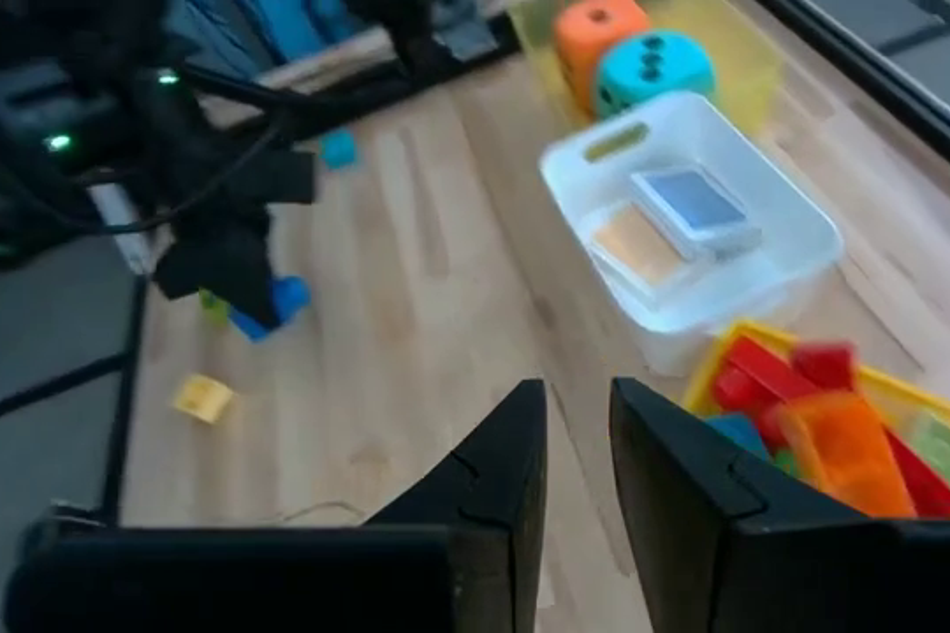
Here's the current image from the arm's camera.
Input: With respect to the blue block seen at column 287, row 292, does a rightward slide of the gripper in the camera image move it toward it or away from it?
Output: away from it
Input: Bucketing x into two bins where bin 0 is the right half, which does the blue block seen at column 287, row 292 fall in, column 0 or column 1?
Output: column 1
